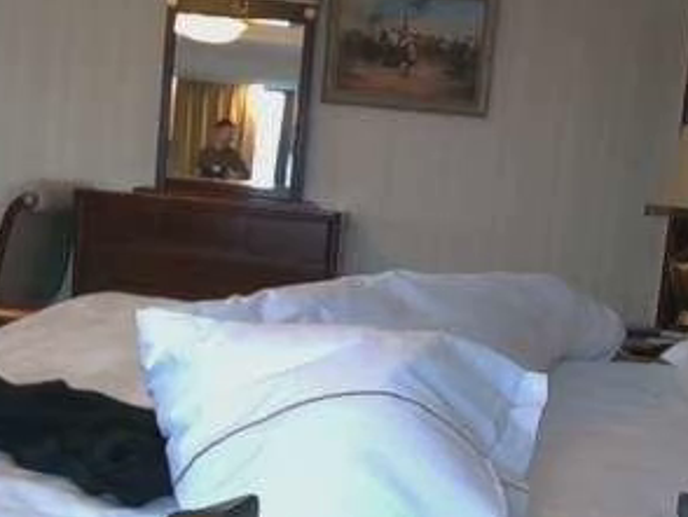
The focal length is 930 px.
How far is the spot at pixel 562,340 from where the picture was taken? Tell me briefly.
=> I'd estimate 2.11 m.
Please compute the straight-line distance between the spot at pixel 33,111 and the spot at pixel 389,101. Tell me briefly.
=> About 1.60 m.
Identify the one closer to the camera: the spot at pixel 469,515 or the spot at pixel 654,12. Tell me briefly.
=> The spot at pixel 469,515 sits closer.
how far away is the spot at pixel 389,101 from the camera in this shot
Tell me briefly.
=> About 4.20 m.
